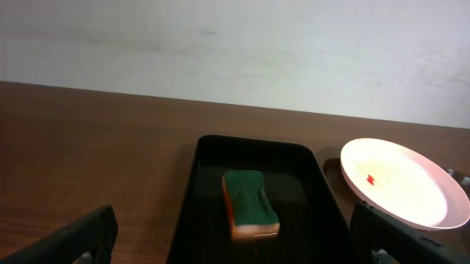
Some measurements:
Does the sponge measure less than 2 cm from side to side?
No.
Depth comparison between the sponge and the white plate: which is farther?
The white plate.
